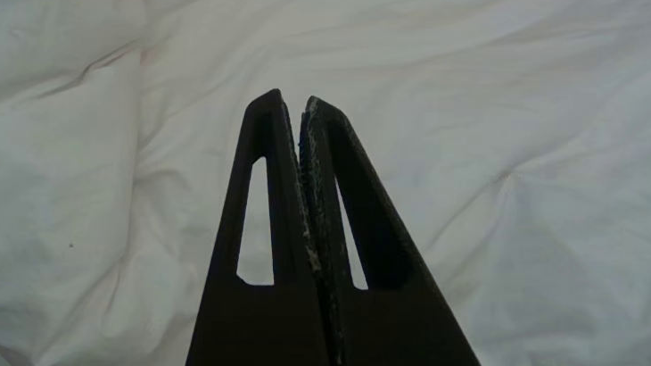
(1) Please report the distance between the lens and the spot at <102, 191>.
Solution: In camera coordinates, the spot at <102, 191> has a depth of 334 mm.
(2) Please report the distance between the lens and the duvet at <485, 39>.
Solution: In camera coordinates, the duvet at <485, 39> has a depth of 465 mm.
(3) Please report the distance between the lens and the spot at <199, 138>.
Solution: In camera coordinates, the spot at <199, 138> has a depth of 399 mm.
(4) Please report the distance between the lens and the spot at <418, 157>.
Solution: In camera coordinates, the spot at <418, 157> has a depth of 404 mm.
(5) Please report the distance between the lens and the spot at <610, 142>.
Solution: In camera coordinates, the spot at <610, 142> has a depth of 427 mm.
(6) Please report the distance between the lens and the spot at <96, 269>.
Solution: In camera coordinates, the spot at <96, 269> has a depth of 332 mm.
